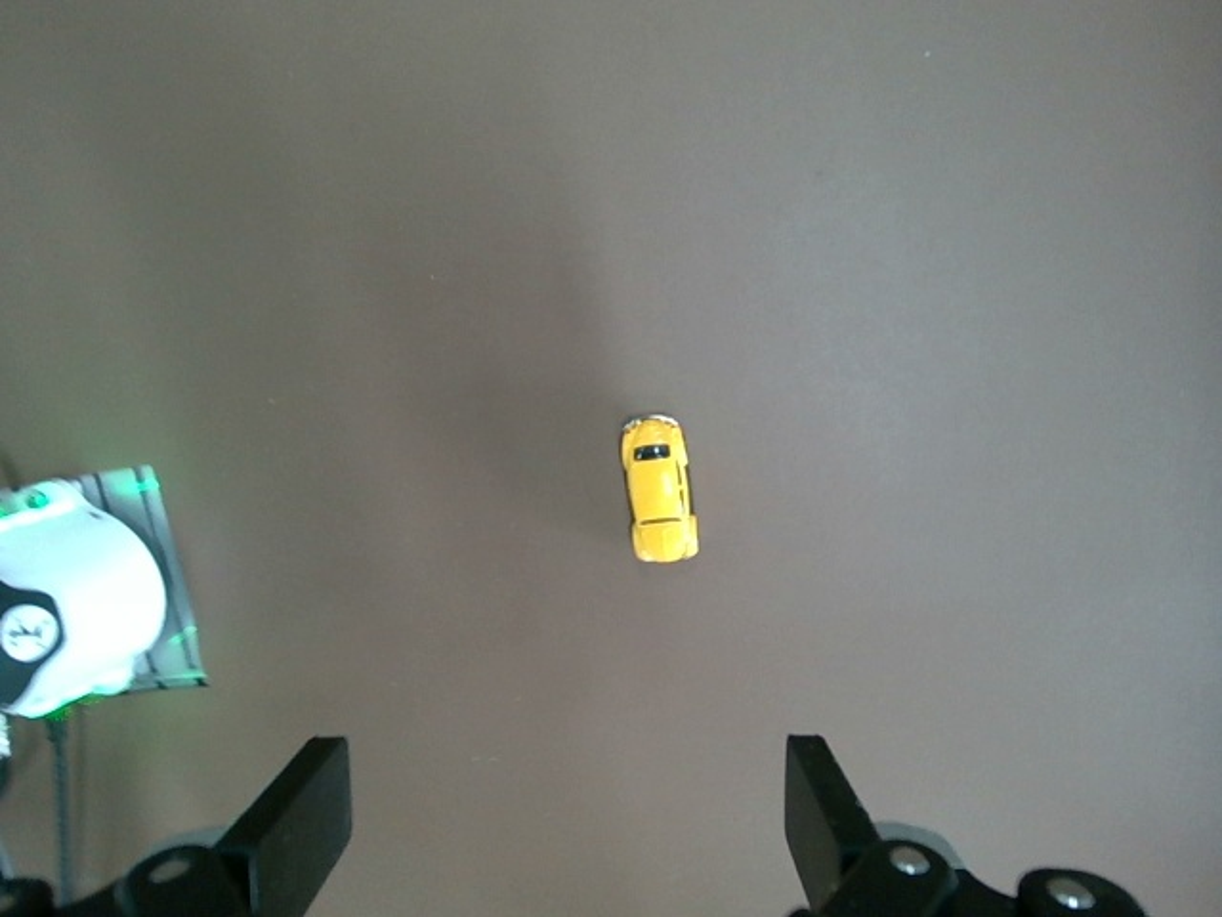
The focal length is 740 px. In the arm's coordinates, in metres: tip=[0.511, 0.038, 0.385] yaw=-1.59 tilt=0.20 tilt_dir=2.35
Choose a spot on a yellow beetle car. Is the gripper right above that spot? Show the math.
Yellow beetle car: pixel (652, 444)
Spot straight below the gripper: (675, 435)
Offset right in the picture ≈ -0.016 m
Offset up in the picture ≈ -0.005 m
Picture right, in the arm's axes = (cos(yaw), sin(yaw)) = (cos(-1.59), sin(-1.59)) = (-0.019, -1.000)
Picture up, in the arm's axes = (-sin(yaw), cos(yaw)) = (1.000, -0.019)
Move = offset right × picture right + offset up × picture up = -0.016 × (-0.019, -1.000) + (-0.005) × (1.000, -0.019) = (-0.005, 0.016) m
Goal = tip + move = (0.511, 0.038) + (-0.005, 0.016) = (0.506, 0.054) m
Length of the move = √((-0.005)² + 0.016²) = 0.017 m
Lined up (within 0.02 m)? 0.017 < 0.02, so yes
